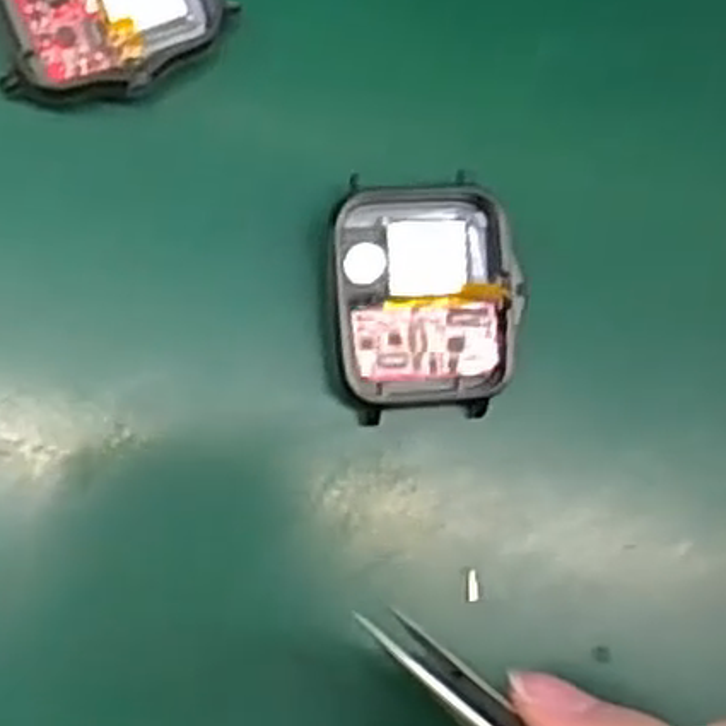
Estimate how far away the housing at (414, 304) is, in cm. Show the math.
Opposite edges: (378, 186), (378, 424)
Actual size ≈ 4.8 cm
Size in pixels = 424 − 186 = 238 px
Focal length ≈ 1200 px
Distance = focal length × actual size ÷ size in pixels = 1200 × 4.8 ÷ 238 = 24.2 cm
